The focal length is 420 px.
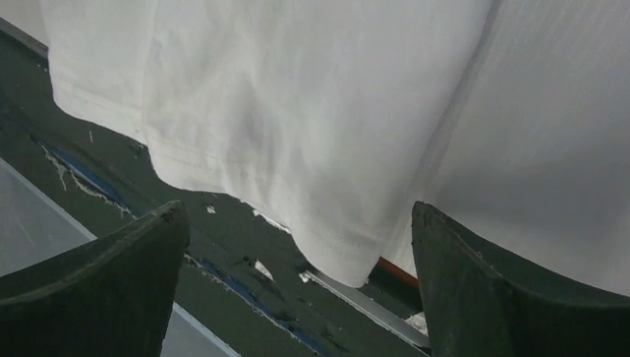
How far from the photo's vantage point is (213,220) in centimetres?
23.1

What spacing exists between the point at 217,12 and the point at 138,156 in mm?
119

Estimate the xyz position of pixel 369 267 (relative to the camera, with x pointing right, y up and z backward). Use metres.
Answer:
(0.021, -0.034, -0.166)

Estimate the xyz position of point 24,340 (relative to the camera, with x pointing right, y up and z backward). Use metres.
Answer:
(-0.046, -0.026, -0.067)

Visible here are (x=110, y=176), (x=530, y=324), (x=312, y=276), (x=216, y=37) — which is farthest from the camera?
(x=110, y=176)

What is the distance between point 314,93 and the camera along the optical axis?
0.519ft

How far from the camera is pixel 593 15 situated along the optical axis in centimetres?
10.2

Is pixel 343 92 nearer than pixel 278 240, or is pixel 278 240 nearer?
pixel 343 92

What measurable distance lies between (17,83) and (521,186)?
0.327 meters

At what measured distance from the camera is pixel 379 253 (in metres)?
0.167

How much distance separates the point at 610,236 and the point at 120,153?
9.79 inches

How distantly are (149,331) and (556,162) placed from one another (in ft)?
0.410

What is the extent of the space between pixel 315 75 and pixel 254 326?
0.526 ft

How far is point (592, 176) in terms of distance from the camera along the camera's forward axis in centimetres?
11.8

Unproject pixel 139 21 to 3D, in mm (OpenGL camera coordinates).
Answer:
(-83, 74, -195)

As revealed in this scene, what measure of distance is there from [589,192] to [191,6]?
158mm

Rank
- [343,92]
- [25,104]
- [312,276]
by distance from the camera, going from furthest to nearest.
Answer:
1. [25,104]
2. [312,276]
3. [343,92]

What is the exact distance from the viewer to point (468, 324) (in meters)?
0.093

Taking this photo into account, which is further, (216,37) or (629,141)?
(216,37)

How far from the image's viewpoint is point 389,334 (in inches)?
7.56

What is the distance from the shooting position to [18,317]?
0.066 meters

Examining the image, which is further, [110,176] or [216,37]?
[110,176]

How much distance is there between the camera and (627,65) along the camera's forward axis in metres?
0.103
